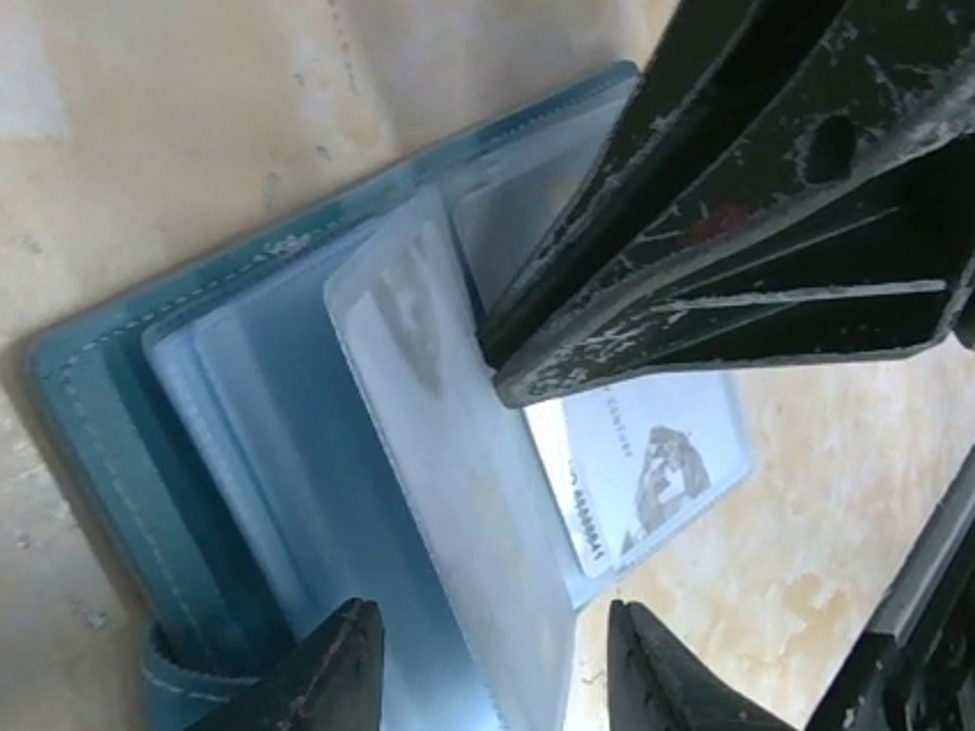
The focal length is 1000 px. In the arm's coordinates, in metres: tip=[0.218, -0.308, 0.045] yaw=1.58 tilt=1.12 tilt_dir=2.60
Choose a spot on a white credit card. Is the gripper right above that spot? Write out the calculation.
White credit card: at (642, 440)
Spot straight below the gripper: (463, 622)
Gap right in the image: about 0.074 m
Gap up in the image: about 0.032 m
Image right, in the arm's axes = (cos(yaw), sin(yaw)) = (cos(1.58), sin(1.58)) = (-0.009, 1.000)
Image up, in the arm's axes = (-sin(yaw), cos(yaw)) = (-1.000, -0.009)
Move = gap right * image right + gap up * image up = 0.074 * (-0.009, 1.000) + 0.032 * (-1.000, -0.009) = (-0.033, 0.074) m
Goal = tip + move = (0.218, -0.308) + (-0.033, 0.074) = (0.185, -0.234) m
Distance to move = sqrt((-0.033)^2 + 0.074^2) = 0.081 m
Lined up (within 0.02 m)? 0.081 >= 0.02, so no
